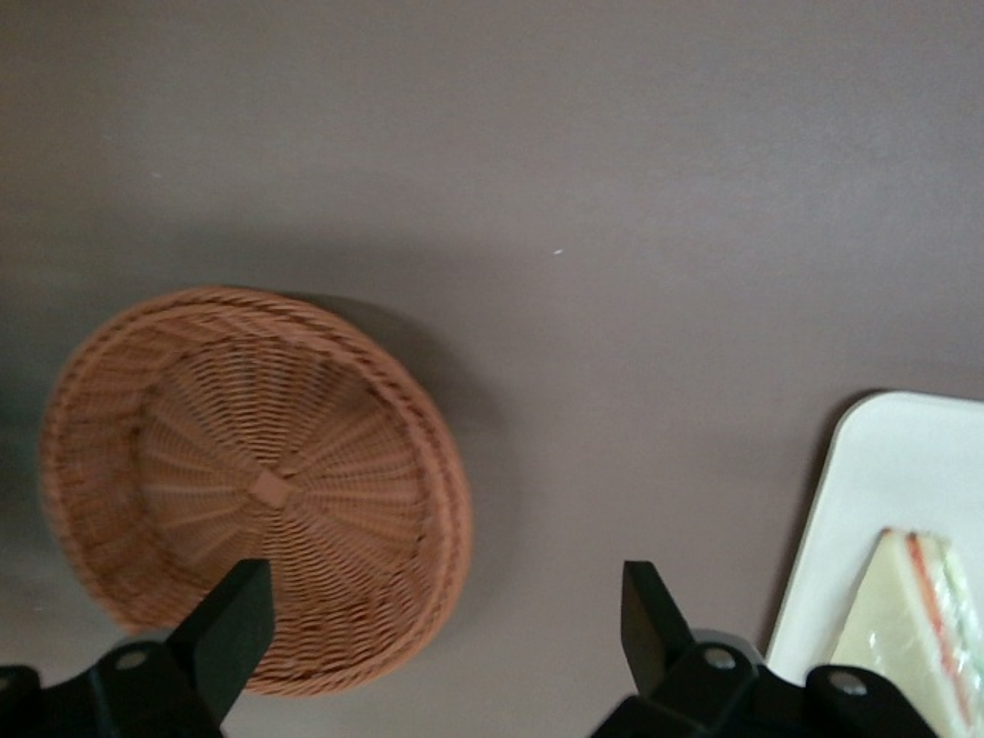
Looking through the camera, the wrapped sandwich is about 41.8 centimetres away.
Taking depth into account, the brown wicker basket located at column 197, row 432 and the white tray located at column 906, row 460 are 48.3 centimetres apart.
